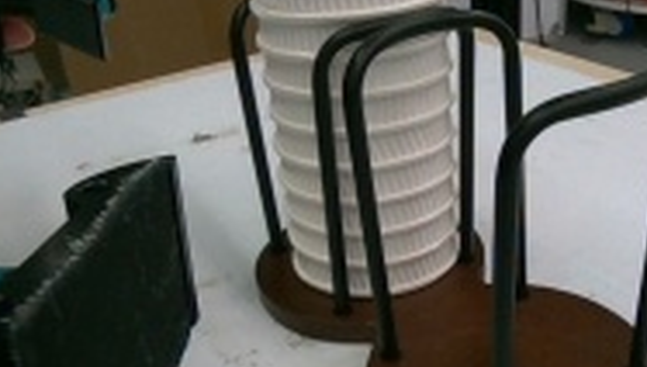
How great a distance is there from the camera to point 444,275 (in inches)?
12.86

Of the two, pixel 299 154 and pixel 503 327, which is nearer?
pixel 503 327

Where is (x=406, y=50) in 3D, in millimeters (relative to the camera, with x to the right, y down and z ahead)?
(31, -49, 278)

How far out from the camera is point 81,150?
1.789ft

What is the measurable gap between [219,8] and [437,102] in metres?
1.782

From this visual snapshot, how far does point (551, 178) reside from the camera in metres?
0.424

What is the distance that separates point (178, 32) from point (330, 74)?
1.790m

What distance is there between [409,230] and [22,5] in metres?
0.169

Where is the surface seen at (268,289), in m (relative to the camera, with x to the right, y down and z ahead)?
(-0.023, 0.047, 0.336)

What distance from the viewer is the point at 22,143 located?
56.7 centimetres

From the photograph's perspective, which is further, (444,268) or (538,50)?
(538,50)

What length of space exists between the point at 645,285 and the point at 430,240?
10.0cm

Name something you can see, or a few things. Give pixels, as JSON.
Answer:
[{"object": "wire hoops", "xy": [506, 223]}]

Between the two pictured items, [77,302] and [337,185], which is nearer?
[77,302]

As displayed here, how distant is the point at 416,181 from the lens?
299 millimetres

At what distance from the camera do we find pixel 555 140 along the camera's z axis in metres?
0.473

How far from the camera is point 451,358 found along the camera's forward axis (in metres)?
0.277

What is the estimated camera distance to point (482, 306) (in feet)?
0.999
